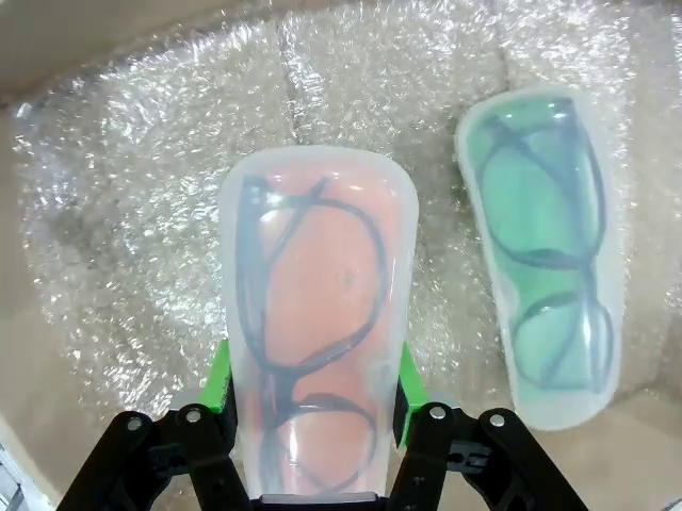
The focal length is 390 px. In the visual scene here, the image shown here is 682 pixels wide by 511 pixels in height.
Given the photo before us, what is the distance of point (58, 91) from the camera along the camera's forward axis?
134 millimetres

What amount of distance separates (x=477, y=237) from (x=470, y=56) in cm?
7.9

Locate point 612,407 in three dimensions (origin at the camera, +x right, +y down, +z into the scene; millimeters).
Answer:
(175, 93, 193)

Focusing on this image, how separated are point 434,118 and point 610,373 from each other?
15.0 cm

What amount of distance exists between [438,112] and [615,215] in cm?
10.5

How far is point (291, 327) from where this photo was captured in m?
0.11

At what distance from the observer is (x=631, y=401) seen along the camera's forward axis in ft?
0.62

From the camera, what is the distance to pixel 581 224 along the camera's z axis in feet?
0.45

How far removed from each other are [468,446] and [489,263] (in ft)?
0.27

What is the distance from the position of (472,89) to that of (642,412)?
0.722ft

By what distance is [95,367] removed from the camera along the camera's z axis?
19.7cm

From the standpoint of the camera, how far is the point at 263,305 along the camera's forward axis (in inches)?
4.41

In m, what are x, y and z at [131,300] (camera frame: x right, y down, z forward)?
(-0.111, 0.020, 0.182)

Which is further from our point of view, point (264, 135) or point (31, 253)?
point (31, 253)

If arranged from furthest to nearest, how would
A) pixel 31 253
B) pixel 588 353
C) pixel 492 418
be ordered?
pixel 31 253, pixel 588 353, pixel 492 418

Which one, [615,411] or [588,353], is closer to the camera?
[588,353]

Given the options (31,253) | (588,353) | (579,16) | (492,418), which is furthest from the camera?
(31,253)

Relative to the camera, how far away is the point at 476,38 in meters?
0.13

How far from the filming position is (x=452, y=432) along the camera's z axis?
0.10m

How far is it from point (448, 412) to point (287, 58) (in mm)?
141

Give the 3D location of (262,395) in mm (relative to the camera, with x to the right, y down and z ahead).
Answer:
(-26, 43, 119)

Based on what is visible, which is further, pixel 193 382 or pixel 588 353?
pixel 193 382

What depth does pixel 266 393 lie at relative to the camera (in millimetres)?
119
